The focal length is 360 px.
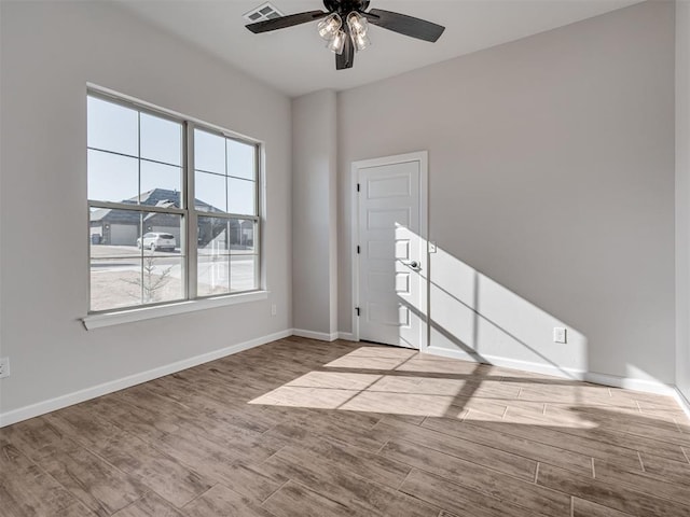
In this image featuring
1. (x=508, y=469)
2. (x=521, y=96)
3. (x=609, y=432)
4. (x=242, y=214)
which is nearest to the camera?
(x=508, y=469)

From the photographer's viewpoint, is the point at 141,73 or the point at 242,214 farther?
the point at 242,214

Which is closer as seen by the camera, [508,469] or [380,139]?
[508,469]

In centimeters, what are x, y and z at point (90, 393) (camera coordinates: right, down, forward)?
(-189, 100, 264)

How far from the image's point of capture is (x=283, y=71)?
3824mm

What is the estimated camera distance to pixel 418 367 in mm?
3350

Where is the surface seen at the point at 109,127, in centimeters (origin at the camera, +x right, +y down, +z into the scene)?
(-187, -104, 283)

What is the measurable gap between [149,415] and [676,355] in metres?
3.82

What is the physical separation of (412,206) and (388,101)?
1.23 meters

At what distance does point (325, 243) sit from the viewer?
4.34 metres

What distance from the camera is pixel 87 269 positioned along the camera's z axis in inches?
104

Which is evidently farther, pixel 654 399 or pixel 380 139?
pixel 380 139

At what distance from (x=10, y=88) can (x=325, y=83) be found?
9.25 ft

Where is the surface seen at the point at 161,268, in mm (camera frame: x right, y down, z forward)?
(-1655, 92, 3199)

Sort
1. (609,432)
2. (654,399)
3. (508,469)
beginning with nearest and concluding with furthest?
(508,469), (609,432), (654,399)

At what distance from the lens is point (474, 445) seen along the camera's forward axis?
204 cm

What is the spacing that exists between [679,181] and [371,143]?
275cm

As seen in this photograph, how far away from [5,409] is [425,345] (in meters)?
3.38

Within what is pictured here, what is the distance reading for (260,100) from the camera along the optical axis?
161 inches

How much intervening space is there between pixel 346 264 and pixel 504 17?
282 centimetres

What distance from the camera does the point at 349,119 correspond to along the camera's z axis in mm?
4293

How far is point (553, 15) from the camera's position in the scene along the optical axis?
9.52 feet

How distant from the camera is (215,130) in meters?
3.68
